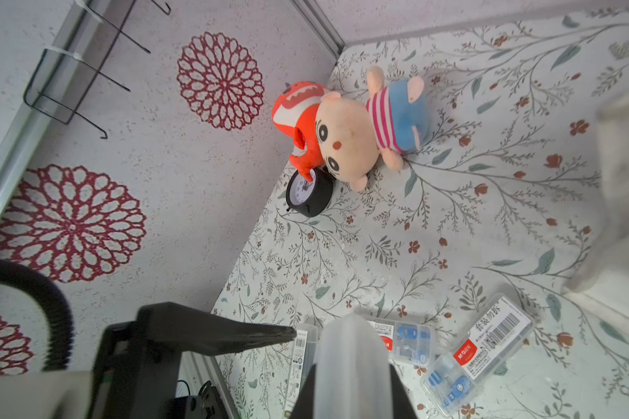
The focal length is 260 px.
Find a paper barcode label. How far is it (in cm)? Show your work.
Location: (503, 321)
Edges: (461, 365), (518, 307)
Apparent span = √((518 - 461)² + (365 - 307)²) = 81 px
Real span ≈ 7.8 cm
Distance = focal length × real span / apparent span = 260 × 7.8 / 81 = 25.0 cm
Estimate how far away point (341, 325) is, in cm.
8.8
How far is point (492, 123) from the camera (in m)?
0.341
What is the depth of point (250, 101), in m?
0.602
